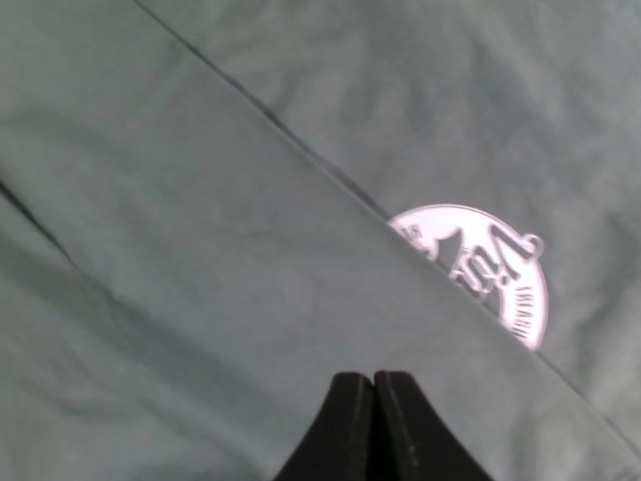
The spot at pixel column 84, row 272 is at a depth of 0.272 meters.
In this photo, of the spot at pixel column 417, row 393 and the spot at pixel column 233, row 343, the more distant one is the spot at pixel column 233, row 343.
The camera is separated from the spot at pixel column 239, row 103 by 0.276 meters.
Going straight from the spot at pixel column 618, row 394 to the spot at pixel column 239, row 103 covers 0.191 meters.
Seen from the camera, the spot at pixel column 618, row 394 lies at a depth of 0.273 meters.
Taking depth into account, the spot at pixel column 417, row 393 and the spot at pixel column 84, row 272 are 0.198 meters apart.
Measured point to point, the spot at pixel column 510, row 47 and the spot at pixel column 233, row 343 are 0.164 meters apart.
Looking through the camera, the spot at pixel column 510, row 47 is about 0.281 meters away.
